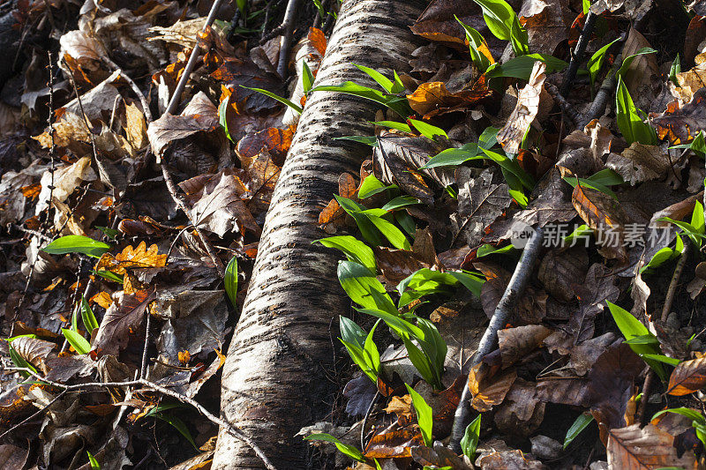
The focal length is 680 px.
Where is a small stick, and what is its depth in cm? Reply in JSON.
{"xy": [494, 328], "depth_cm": 72.9}
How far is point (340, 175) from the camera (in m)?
0.964
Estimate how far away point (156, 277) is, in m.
1.071
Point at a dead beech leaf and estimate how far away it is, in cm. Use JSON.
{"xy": [523, 111], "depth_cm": 85.0}
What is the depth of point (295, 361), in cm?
82.3
